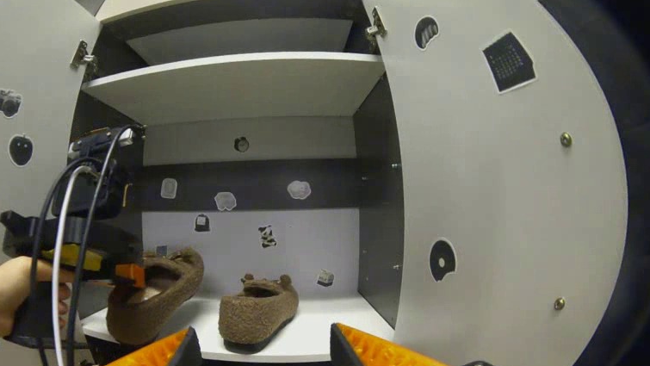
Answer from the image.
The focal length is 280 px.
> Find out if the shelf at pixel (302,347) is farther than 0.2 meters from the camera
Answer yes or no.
Yes
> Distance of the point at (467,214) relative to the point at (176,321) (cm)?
47.4 centimeters
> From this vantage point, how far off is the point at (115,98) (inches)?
15.0 inches
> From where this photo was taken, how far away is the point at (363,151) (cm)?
57.6 centimeters
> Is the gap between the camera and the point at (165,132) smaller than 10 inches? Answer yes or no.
No
